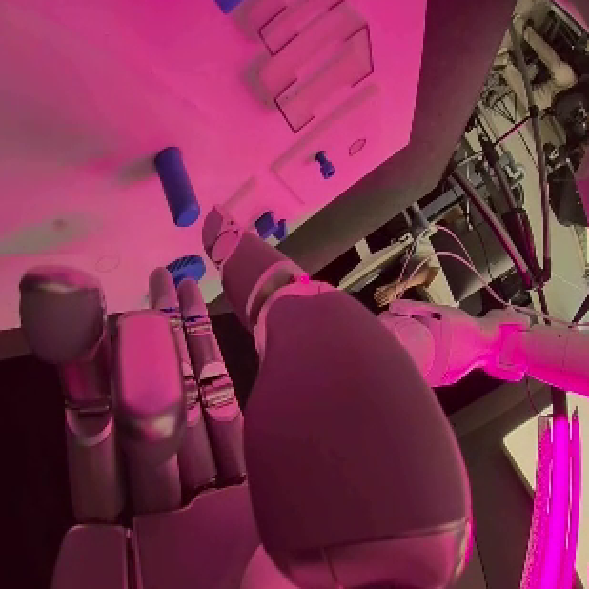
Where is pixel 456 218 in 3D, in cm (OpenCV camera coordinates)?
(95.4, -37.6, 134.7)

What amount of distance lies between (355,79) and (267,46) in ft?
0.221

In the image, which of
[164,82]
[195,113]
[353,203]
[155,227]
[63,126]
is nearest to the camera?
[63,126]

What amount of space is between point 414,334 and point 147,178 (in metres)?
0.344

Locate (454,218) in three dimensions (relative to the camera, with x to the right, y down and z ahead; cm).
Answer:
(94.6, -37.6, 135.5)

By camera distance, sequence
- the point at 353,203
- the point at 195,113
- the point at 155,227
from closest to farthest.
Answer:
the point at 195,113 → the point at 155,227 → the point at 353,203

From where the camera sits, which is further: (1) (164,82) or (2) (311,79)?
(2) (311,79)

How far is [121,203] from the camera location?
0.142 m

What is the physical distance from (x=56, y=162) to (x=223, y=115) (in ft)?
0.325

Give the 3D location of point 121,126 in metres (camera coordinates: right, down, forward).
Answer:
(-0.086, -0.072, 0.103)

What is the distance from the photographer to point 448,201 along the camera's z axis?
1.221 m

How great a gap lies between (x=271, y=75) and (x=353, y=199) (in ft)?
1.013

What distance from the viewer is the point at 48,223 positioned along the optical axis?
0.106 meters

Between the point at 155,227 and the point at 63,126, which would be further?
the point at 155,227

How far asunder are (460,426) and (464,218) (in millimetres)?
2172

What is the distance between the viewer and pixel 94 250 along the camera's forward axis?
154 mm

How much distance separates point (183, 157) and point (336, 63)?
107mm

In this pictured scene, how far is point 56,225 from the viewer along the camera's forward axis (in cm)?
11.1

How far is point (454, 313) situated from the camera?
0.386 metres

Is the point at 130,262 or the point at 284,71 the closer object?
the point at 284,71

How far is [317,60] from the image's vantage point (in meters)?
0.129

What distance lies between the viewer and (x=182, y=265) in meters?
0.254

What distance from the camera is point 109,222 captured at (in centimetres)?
14.6
